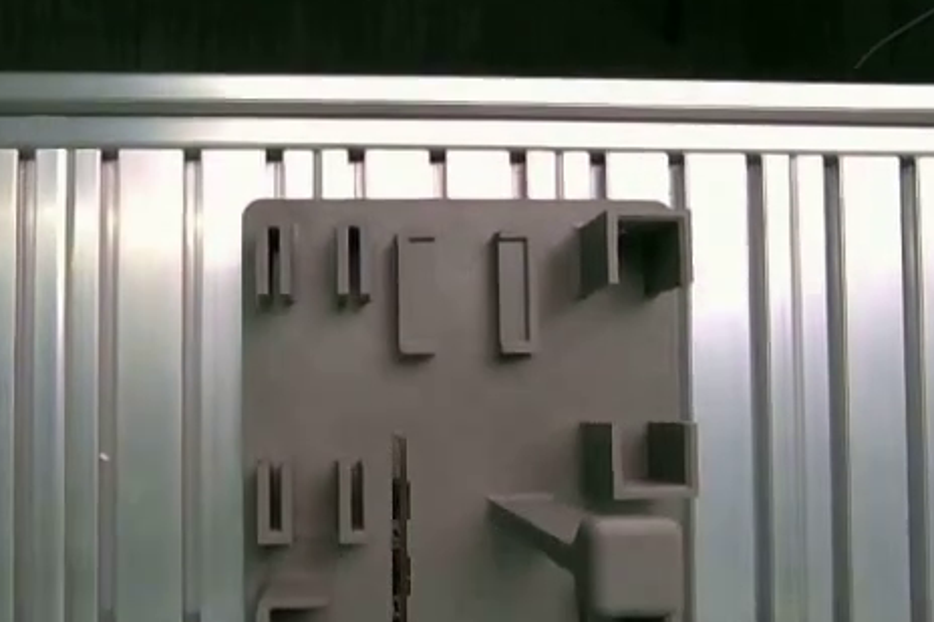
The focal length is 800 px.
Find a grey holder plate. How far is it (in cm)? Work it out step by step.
Position in the image: (504, 333)
Edges: (244, 433), (693, 433)
Apparent size = 693 - 244 = 449 px
Actual size ≈ 20.0 cm
Depth = focal length * actual size / apparent size = 800 * 20.0 / 449 = 35.6 cm
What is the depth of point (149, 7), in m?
1.191
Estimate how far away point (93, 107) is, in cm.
38.5
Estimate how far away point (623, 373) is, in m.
0.381
